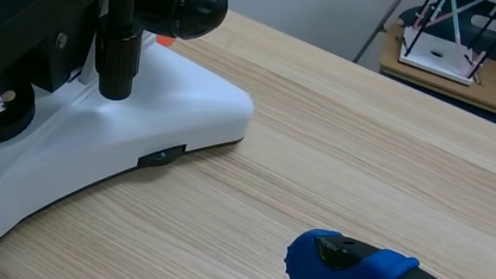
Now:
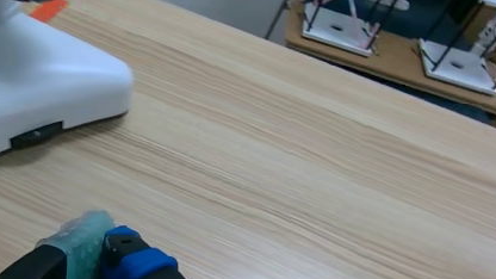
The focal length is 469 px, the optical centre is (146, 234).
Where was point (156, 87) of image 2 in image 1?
[269, 115]
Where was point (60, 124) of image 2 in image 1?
[183, 147]
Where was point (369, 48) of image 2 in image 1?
[470, 76]
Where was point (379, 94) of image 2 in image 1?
[493, 134]
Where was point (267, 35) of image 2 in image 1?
[358, 56]
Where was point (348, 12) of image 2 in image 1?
[452, 38]
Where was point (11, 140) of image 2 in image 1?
[139, 159]
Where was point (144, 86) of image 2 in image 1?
[257, 113]
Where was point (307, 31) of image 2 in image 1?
[404, 56]
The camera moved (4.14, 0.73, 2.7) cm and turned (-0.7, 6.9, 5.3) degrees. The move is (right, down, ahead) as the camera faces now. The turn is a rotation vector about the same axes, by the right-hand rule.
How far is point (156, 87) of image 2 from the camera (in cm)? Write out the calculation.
In image 1: (269, 115)
Lens distortion: small
With the camera's turn undone = (269, 115) rotated by (0.7, -6.9, -5.3) degrees = (199, 104)
Parallax in x = 199 - 156 = 43 px
Pixels from centre = 199 - 146 = 53 px
Depth = (focal length * move right - pixels from centre * move ahead) / parallax = (469 * 4.14 - 53 * 2.7) / 43 = (1941.66 - 143.1) / 43 = 1798.56 / 43 = 41.8 cm
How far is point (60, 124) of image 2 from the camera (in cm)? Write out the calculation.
In image 1: (183, 147)
Lens distortion: small
With the camera's turn undone = (183, 147) rotated by (0.7, -6.9, -5.3) degrees = (118, 141)
Parallax in x = 118 - 60 = 58 px
Pixels from centre = 118 - 146 = -28 px
Depth = (focal length * move right - pixels from centre * move ahead) / parallax = (469 * 4.14 - (-28) * 2.7) / 58 = (1941.66 - (-75.6)) / 58 = 2017.26 / 58 = 34.8 cm
